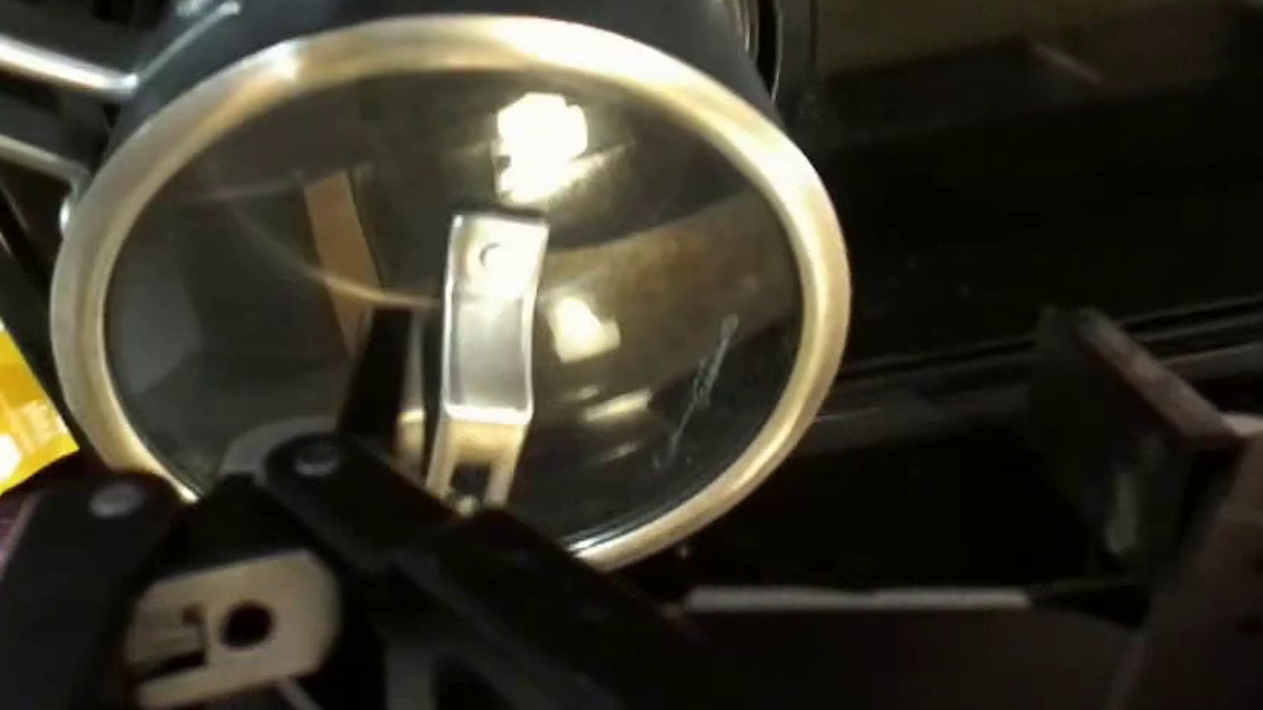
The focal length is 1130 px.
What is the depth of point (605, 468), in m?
0.306
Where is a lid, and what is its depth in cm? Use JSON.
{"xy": [489, 210], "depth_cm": 22.3}
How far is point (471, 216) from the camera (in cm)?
21.9
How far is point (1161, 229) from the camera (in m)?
0.424
